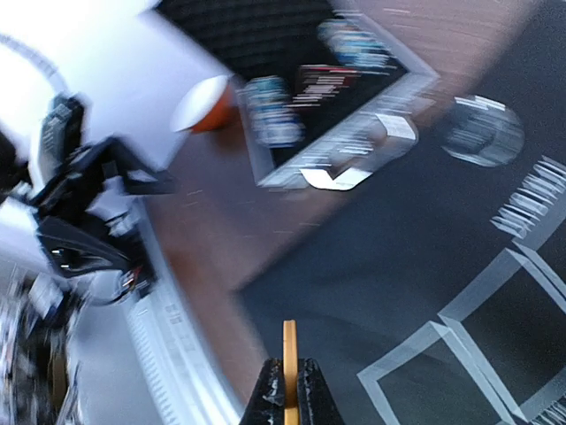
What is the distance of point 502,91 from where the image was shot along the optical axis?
0.675 ft

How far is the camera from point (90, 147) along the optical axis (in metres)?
0.254

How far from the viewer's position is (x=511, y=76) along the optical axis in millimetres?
202

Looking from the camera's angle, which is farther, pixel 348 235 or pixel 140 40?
pixel 140 40

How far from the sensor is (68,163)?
0.227m

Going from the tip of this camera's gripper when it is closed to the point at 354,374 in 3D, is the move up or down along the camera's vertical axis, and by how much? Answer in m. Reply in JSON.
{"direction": "down", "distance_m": 0.074}

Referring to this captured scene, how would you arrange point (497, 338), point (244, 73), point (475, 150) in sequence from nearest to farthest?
point (497, 338) < point (475, 150) < point (244, 73)

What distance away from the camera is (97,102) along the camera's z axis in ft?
1.785

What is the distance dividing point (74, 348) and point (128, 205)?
0.447 m

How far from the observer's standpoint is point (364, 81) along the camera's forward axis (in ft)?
1.005

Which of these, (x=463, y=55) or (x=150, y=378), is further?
(x=150, y=378)

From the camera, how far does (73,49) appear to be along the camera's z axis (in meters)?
0.455

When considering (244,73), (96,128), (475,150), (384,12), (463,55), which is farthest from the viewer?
(96,128)

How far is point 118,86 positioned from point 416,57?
58.8 cm

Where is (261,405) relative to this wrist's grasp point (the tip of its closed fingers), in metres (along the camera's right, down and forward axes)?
(-0.008, -0.006, -0.028)

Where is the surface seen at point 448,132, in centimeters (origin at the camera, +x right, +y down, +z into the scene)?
(14.2, -6.8, 23.1)

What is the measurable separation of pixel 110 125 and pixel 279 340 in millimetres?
602

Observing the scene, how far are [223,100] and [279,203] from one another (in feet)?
0.909

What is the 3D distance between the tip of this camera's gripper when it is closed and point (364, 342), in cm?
14.5

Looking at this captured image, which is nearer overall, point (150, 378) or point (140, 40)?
point (150, 378)

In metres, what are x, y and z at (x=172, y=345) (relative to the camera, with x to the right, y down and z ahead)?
(-0.160, 0.188, 0.368)

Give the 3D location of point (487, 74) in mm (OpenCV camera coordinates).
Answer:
(190, -128, 220)

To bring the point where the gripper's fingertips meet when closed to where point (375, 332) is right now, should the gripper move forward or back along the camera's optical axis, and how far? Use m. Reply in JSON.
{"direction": "forward", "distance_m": 0.122}

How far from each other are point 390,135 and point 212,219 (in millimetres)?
264

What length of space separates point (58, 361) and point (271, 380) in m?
0.996

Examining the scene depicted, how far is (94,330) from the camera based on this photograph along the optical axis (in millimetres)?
569

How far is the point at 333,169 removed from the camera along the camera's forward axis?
30.2 centimetres
